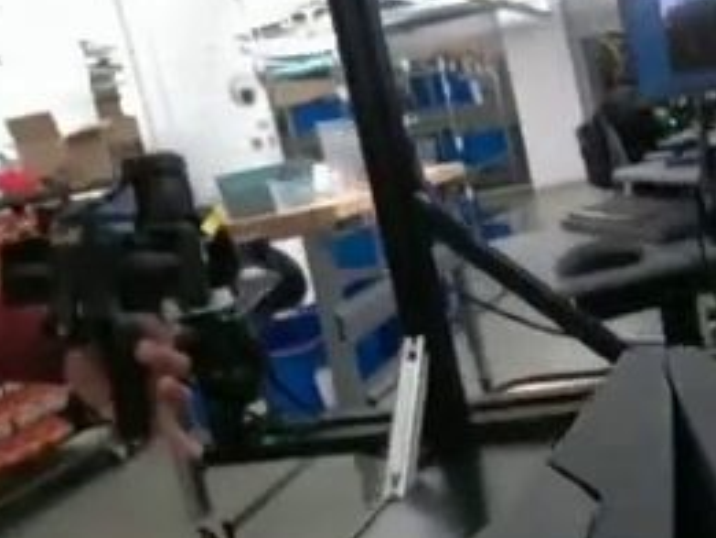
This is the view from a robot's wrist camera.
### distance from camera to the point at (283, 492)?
310.8 cm

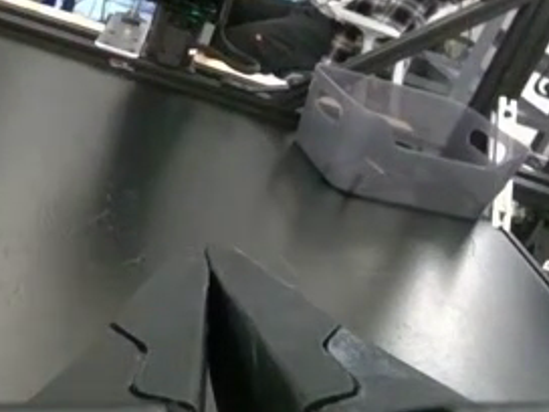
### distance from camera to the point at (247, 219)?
51.1 cm

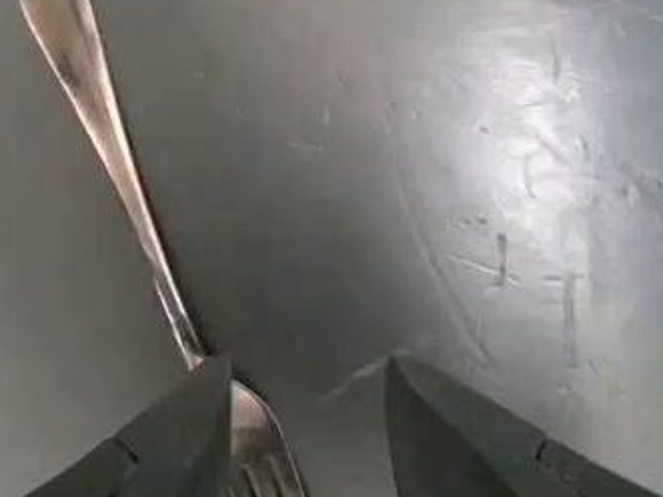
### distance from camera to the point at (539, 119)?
16.1 cm

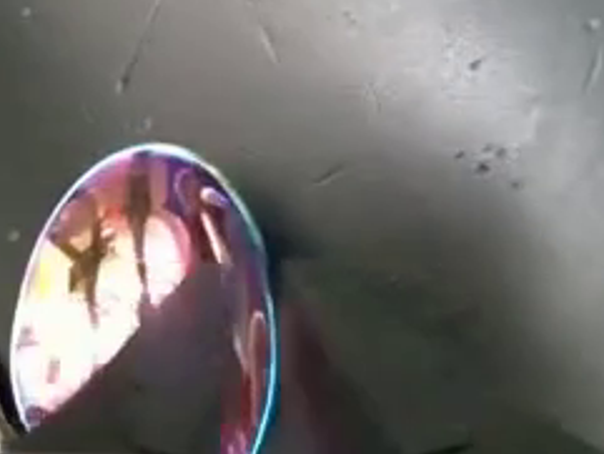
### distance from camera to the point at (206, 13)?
13.1 cm

